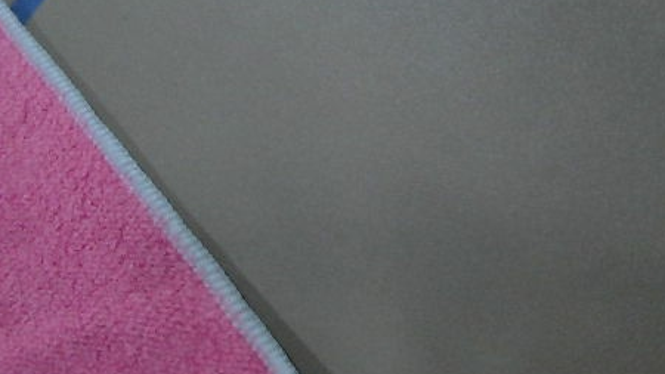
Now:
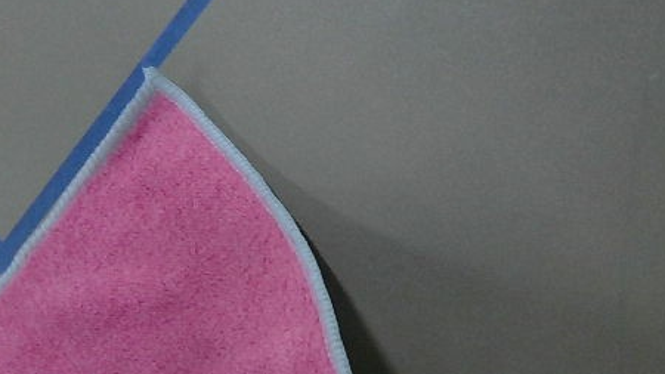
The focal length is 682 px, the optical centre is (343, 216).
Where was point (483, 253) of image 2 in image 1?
[517, 247]
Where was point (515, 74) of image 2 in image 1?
out of view
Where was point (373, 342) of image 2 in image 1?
out of view
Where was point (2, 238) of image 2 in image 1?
out of view
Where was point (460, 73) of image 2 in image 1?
out of view
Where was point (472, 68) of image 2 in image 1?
out of view
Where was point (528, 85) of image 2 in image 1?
out of view
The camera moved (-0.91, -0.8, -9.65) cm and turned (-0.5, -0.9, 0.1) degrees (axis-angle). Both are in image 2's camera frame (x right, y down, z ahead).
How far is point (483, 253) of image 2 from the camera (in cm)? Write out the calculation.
In image 1: (517, 247)
Lens distortion: small
Corrected for the turn = (517, 247) rotated by (0.5, 0.9, -0.1) degrees = (528, 241)
Shift in x = 528 - 483 = 45 px
Pixels from centre = 528 - 343 = 185 px
Depth = (focal length × move right - pixels from centre × move ahead) / shift = (682 × (-0.91) - 185 × (-9.65)) / 45 = (-620.62 - (-1785.25)) / 45 = 1164.63 / 45 = 25.9 cm
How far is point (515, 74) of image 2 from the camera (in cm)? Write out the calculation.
In image 1: out of view, so can't triangulate
Depth by eye ≈ 26.2 cm
